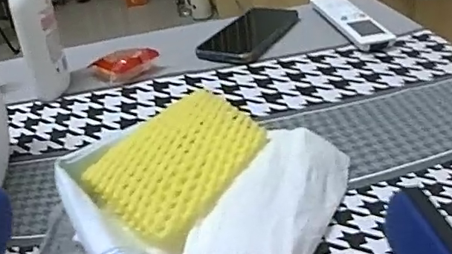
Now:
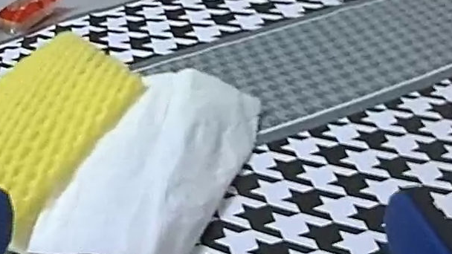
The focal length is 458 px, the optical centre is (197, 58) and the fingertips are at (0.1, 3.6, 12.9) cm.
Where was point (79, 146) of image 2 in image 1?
[224, 179]
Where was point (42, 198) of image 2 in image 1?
[194, 217]
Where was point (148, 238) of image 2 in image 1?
[285, 249]
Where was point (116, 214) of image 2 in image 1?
[258, 231]
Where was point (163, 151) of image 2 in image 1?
[289, 186]
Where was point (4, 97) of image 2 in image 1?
[159, 135]
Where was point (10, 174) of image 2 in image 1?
[170, 196]
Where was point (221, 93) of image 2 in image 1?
[324, 148]
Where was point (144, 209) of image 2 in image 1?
[280, 228]
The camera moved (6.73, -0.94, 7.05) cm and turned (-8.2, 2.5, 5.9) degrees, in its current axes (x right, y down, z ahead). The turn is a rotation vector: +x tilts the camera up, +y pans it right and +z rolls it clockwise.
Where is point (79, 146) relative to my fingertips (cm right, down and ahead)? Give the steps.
Match in image 1: (224, 179)
Lens distortion: small
With the camera's turn undone = (224, 179) rotated by (8.2, -2.5, -5.9) degrees = (212, 109)
Parallax in x = 212 - 79 = 133 px
Pixels from centre = 212 - 197 = 15 px
Depth = (focal length × move right - pixels from centre × move ahead) / parallax = (458 × 6.73 - 15 × 7.05) / 133 = (3082.34 - 105.75) / 133 = 2976.59 / 133 = 22.4 cm
Right of the camera ≈ -6.0 cm
Down from the camera ≈ 4.5 cm
Offset = (right, down, depth) - fingertips = (-6.0, 4.5, 22.4) - (0.1, 3.6, 12.9) = (-6.1, 0.9, 9.5) cm
Would the fingertips close on that exact spot? no
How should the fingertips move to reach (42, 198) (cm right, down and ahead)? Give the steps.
Match in image 1: (194, 217)
Lens distortion: too large to triangulate
Depth ≈ 20.0 cm
Right of the camera ≈ -7.3 cm
Down from the camera ≈ 6.6 cm
Offset = (right, down, depth) - fingertips = (-7.3, 6.6, 20.0) - (0.1, 3.6, 12.9) = (-7.4, 3.0, 7.1) cm
Would the fingertips close on that exact spot? no
